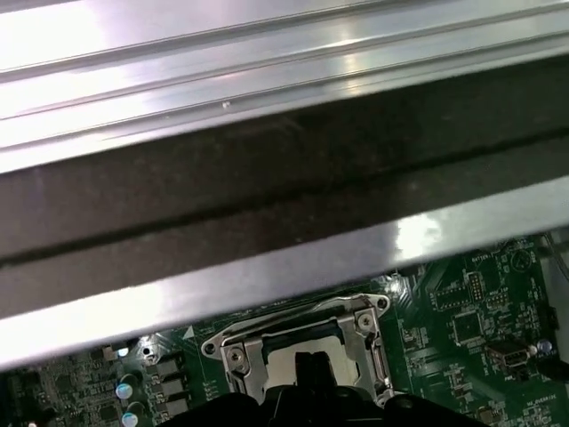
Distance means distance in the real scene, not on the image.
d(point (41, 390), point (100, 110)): 14.9 cm
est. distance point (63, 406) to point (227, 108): 18.0 cm
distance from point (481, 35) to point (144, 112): 20.4 cm
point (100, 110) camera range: 19.4 cm
